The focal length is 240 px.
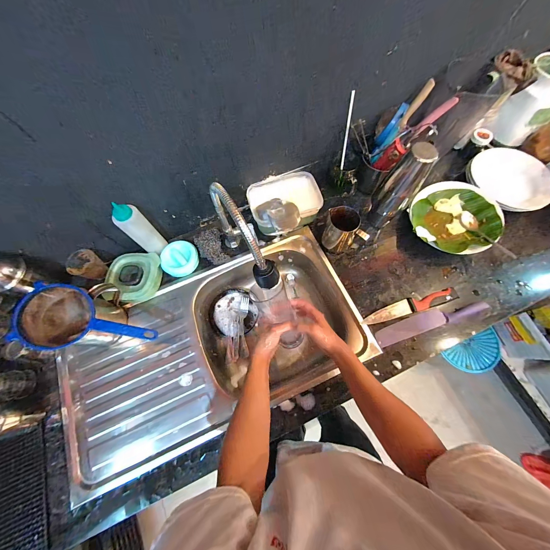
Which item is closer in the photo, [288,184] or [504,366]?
[288,184]

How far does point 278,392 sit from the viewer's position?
56.6 cm

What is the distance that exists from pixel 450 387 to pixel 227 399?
1426mm

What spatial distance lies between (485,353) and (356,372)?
3.623 ft

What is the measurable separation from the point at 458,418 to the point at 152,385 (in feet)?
5.278

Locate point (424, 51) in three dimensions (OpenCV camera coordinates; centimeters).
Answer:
(35.1, -52.5, 55.9)

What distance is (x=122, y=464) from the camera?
518 mm

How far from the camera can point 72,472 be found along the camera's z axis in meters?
0.507

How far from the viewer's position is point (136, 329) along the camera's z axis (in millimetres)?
523

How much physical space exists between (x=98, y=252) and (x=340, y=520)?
77.5 cm

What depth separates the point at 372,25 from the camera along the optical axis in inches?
18.46

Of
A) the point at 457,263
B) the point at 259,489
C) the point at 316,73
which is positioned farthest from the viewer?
the point at 457,263

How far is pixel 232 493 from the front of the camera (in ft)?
1.054

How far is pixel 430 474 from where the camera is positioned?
1.085ft

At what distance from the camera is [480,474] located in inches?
11.51

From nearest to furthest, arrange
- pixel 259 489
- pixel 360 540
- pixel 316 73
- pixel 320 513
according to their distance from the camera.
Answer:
pixel 360 540, pixel 320 513, pixel 259 489, pixel 316 73

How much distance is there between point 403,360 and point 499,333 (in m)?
0.998

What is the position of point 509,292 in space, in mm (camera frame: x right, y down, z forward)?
(627, 46, 635)

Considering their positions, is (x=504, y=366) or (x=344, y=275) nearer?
(x=344, y=275)

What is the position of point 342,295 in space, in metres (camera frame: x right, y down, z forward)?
(0.183, 0.056, 0.641)

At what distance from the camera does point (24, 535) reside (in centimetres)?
56.7

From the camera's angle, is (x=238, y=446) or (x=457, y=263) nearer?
(x=238, y=446)

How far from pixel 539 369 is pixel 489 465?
1246mm
